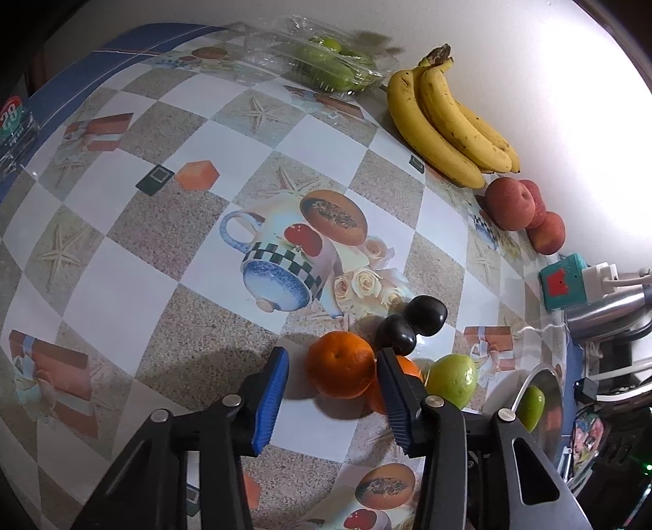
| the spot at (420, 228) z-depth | 202 mm |
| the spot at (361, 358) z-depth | 118 mm |
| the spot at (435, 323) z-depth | 156 mm |
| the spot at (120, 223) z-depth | 113 mm |
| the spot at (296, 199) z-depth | 165 mm |
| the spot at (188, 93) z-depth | 151 mm |
